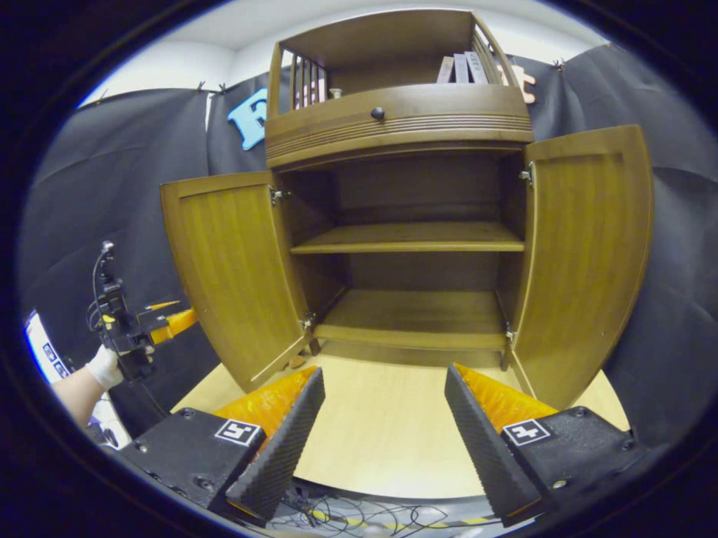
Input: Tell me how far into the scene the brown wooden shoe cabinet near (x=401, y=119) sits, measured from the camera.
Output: About 0.374 meters.
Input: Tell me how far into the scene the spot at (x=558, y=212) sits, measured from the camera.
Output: About 0.268 meters.
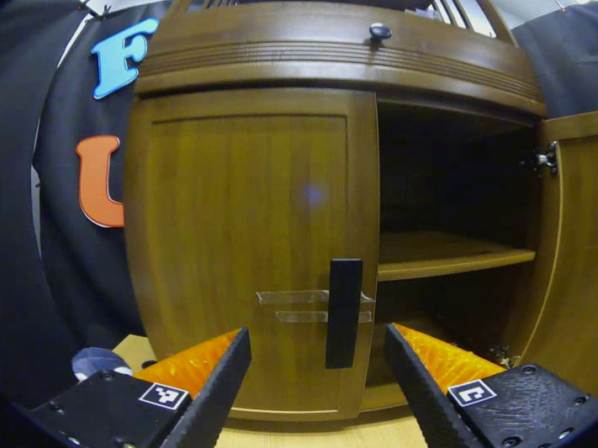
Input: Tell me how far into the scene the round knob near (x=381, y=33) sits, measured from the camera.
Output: About 0.205 meters.
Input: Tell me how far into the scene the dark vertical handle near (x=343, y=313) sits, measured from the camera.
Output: About 0.233 meters.
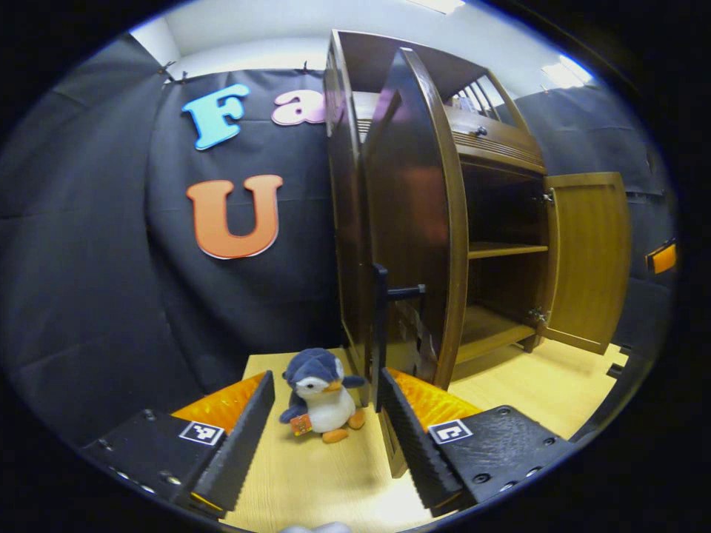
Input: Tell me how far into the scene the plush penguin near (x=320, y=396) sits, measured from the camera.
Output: About 0.325 meters.
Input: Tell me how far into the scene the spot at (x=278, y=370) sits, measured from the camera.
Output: About 0.600 meters.
